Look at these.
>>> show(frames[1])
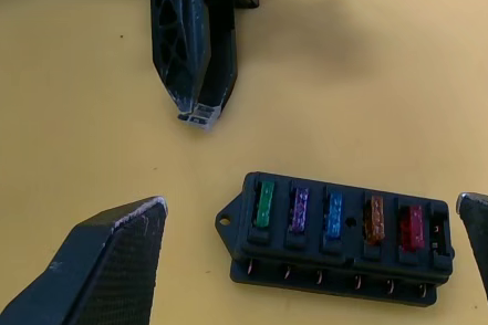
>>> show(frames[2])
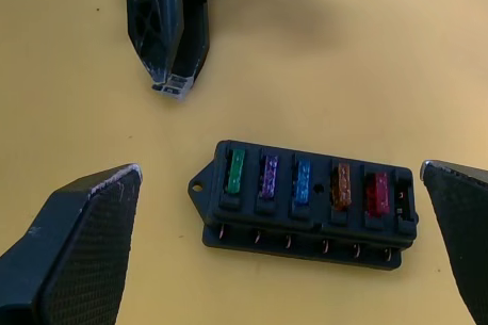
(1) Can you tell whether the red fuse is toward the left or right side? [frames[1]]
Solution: Right
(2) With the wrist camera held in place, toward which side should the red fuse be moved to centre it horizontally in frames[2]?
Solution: Left
